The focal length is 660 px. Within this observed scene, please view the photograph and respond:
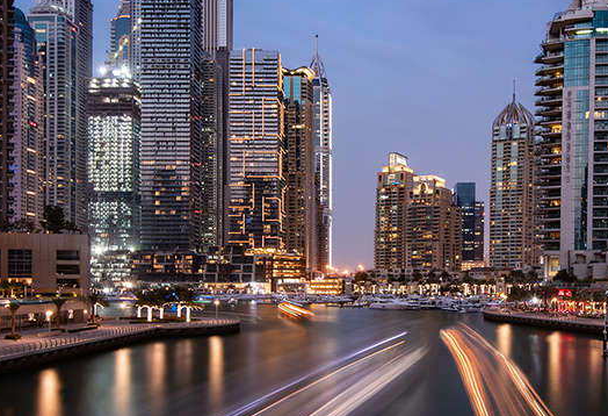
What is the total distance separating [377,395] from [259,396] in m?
9.27

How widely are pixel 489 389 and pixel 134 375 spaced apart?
112 ft

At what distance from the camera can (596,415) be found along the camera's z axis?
1726 inches

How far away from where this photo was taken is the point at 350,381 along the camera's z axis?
2320 inches

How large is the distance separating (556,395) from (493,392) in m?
4.92

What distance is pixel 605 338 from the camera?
245ft

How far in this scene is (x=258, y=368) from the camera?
231 feet

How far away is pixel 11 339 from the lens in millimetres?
78524

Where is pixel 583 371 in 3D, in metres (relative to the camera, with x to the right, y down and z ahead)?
(27.84, 16.21, 63.63)

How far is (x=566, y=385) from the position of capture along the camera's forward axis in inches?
2203

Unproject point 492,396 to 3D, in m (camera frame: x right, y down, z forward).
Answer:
(14.91, 14.78, 51.03)

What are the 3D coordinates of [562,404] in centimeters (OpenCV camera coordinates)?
(1922, 1458, 4767)

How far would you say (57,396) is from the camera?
5479cm

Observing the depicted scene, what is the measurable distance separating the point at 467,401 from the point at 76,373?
126 feet

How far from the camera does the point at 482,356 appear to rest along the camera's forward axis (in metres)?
77.1

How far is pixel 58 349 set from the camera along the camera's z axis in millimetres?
75633
